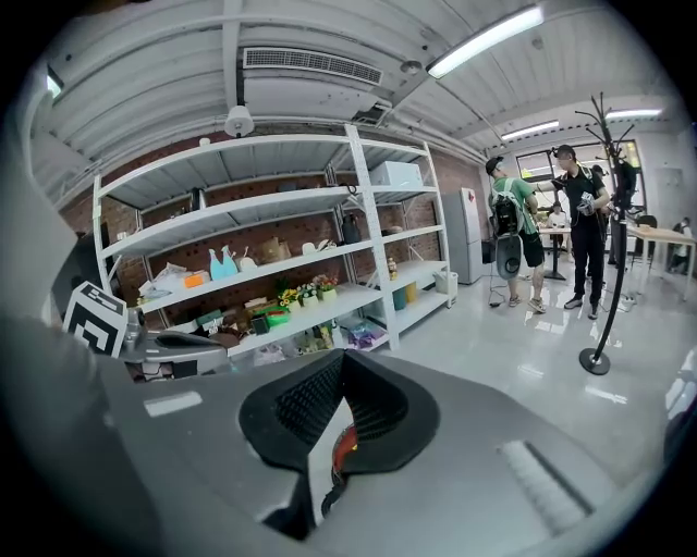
[request] How far off is the spot at (484, 158) from whoever took this picture?
[reply] 270 centimetres
[request] What's the depth to the spot at (245, 293)?
[reply] 135 centimetres
[request] Give me the range from the camera to the spot at (420, 325).
[reply] 160 centimetres
[request] What is the distance between the camera and the spot at (467, 346)?
[reply] 112 centimetres
